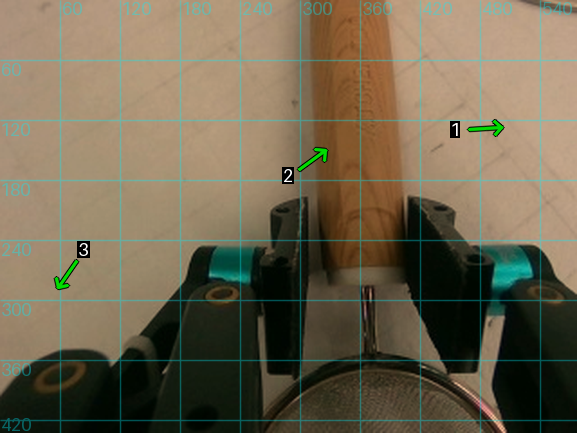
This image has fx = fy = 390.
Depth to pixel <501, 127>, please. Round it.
About 11 centimetres.
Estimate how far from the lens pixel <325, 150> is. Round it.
The depth is 10 centimetres.
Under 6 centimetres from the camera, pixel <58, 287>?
no
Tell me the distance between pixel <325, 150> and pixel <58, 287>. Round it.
Roughly 8 centimetres in a straight line.
